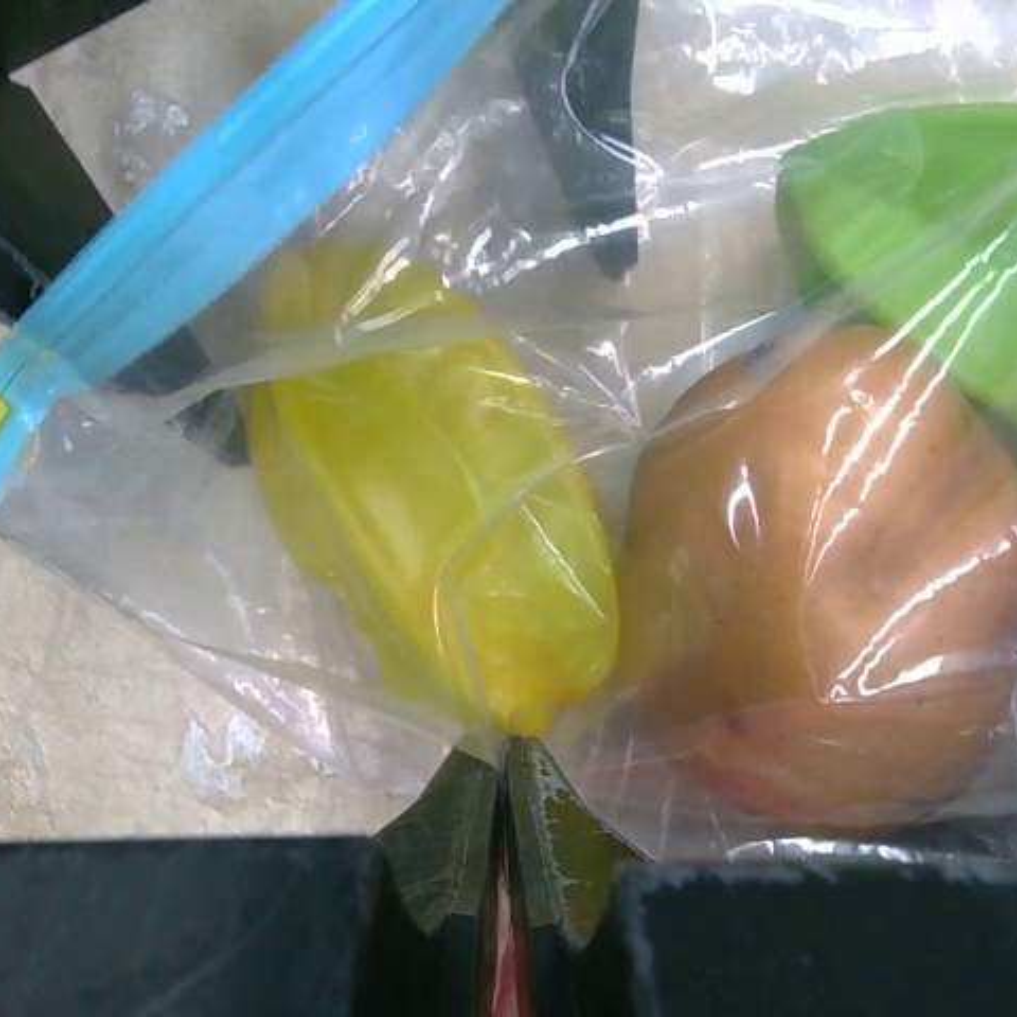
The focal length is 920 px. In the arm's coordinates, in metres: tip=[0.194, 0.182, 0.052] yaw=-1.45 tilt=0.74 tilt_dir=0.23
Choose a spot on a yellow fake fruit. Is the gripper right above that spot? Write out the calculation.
Yellow fake fruit: pixel (431, 498)
Going straight down, the gripper lands at: (525, 691)
Offset right in the image: about -0.011 m
Offset up in the image: about 0.040 m
Image right, in the arm's axes = (cos(yaw), sin(yaw)) = (cos(-1.45), sin(-1.45)) = (0.121, -0.993)
Image up, in the arm's axes = (-sin(yaw), cos(yaw)) = (0.993, 0.121)
Move = offset right * image right + offset up * image up = -0.011 * (0.121, -0.993) + 0.040 * (0.993, 0.121) = (0.038, 0.016) m
Goal = tip + move = (0.194, 0.182) + (0.038, 0.016) = (0.232, 0.198) m
Length of the move = sqrt(0.038^2 + 0.016^2) = 0.041 m
Lined up (within 0.02 m)? 0.041 >= 0.02, so no
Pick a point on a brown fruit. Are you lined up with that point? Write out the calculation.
Brown fruit: pixel (829, 562)
Going straight down, the gripper lands at: (525, 691)
Offset right in the image: about 0.048 m
Offset up in the image: about 0.029 m
Image right, in the arm's axes = (cos(yaw), sin(yaw)) = (cos(-1.45), sin(-1.45)) = (0.121, -0.993)
Image up, in the arm's axes = (-sin(yaw), cos(yaw)) = (0.993, 0.121)
Move = offset right * image right + offset up * image up = 0.048 * (0.121, -0.993) + 0.029 * (0.993, 0.121) = (0.035, -0.044) m
Goal = tip + move = (0.194, 0.182) + (0.035, -0.044) = (0.229, 0.138) m
Length of the move = sqrt(0.035^2 + (-0.044)^2) = 0.056 m
Lined up (within 0.02 m)? 0.056 >= 0.02, so no
